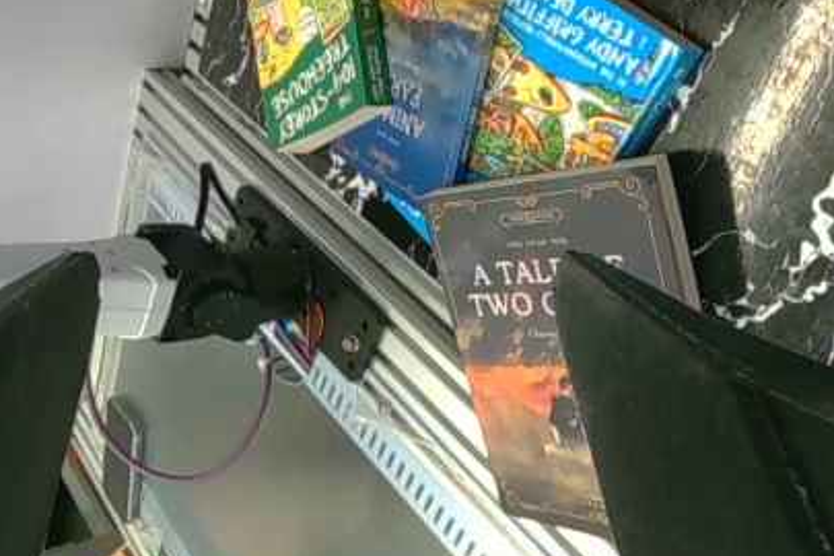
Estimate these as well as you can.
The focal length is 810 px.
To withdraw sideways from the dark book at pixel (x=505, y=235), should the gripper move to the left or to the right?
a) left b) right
a
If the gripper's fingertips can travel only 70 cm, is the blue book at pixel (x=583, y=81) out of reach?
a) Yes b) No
b
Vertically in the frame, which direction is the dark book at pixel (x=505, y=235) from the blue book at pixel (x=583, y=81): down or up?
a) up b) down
b
